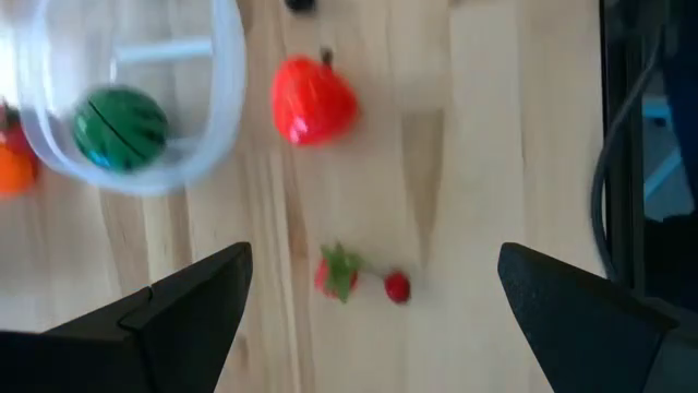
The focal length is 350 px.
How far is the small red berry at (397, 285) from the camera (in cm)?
25.2
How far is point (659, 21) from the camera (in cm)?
21.5
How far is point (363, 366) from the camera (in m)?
0.272
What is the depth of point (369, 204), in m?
0.262
